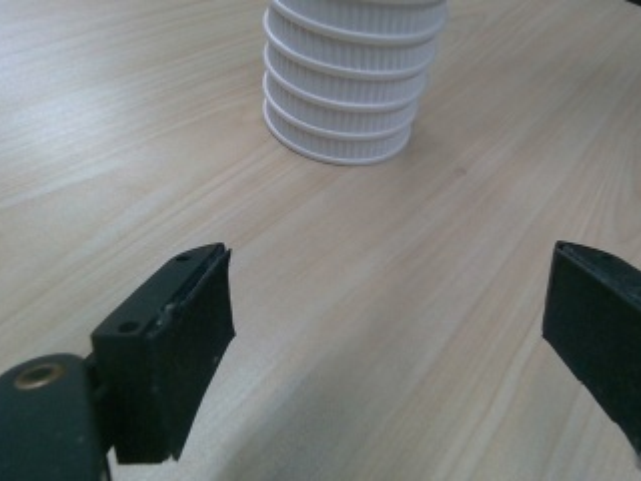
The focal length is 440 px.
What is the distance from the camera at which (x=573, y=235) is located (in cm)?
19.5

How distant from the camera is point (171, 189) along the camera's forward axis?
0.186 metres

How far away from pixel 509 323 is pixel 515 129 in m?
0.136

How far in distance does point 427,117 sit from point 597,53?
20.0 cm

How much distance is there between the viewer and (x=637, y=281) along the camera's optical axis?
2.89 inches

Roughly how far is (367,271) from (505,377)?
62 mm

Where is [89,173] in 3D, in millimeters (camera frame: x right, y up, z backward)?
(-96, 28, -187)

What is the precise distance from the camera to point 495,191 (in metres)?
0.209

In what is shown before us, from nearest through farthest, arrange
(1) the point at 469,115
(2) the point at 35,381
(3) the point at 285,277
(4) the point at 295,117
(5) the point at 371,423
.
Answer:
(2) the point at 35,381
(5) the point at 371,423
(3) the point at 285,277
(4) the point at 295,117
(1) the point at 469,115

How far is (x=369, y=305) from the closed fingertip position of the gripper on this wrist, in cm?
5.0

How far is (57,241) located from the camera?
0.164 metres

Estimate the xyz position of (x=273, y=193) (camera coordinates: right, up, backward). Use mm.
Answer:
(-20, 21, -192)

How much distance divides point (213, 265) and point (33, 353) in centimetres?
8.7

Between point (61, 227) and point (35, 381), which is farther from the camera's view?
point (61, 227)

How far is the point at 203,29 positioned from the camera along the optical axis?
0.917 feet

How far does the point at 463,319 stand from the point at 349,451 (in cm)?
6.5

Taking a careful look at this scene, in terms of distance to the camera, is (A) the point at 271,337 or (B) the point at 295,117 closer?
(A) the point at 271,337

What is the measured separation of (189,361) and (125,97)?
0.189 metres

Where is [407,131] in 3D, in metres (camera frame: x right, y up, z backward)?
(0.044, 0.055, -0.215)

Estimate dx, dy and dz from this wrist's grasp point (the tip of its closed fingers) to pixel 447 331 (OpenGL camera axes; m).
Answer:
(0.030, -0.026, -0.043)

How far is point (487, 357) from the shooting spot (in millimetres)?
151

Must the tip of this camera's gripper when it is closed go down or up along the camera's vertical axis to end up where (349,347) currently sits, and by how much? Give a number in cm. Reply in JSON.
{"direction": "down", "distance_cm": 2.9}

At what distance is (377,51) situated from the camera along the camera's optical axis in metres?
0.167

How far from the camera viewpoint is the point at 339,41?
164mm

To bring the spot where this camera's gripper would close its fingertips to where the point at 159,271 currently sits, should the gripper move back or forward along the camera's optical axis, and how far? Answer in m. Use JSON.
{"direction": "back", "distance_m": 0.029}

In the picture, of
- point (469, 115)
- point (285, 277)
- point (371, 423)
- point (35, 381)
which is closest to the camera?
point (35, 381)
